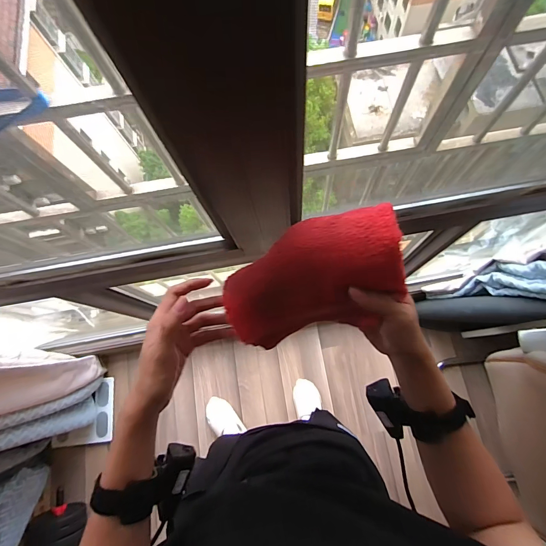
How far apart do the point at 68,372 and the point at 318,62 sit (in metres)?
1.150

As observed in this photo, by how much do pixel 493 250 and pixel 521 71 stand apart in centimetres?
70.8

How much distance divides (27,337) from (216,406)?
0.753m

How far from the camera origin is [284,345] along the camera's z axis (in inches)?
57.31

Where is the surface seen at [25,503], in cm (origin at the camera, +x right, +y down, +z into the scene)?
(-89.3, 83.5, 125.9)

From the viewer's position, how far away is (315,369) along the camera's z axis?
4.735ft

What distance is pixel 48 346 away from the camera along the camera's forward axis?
1.317 meters

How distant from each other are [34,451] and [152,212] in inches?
45.98

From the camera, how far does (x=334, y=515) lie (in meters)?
0.356

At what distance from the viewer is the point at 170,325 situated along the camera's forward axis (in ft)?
1.061

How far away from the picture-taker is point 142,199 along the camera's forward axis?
856 millimetres

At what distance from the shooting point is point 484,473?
1.157 ft

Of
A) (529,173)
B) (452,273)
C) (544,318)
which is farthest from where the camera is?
(452,273)

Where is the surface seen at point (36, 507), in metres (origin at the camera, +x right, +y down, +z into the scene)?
(-0.891, 0.885, 1.311)

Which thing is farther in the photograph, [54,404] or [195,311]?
[54,404]

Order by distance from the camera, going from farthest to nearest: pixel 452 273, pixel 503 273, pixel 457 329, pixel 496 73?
pixel 457 329
pixel 452 273
pixel 503 273
pixel 496 73

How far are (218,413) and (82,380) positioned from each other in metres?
0.524

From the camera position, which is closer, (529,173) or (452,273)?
(529,173)

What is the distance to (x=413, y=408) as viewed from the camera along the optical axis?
1.186 feet

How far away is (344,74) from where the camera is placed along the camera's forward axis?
0.512 m

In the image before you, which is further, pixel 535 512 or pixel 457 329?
pixel 457 329

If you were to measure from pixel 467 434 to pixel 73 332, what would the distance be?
1.471m

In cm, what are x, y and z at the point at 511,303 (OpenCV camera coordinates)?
(76.6, 9.9, 103.0)
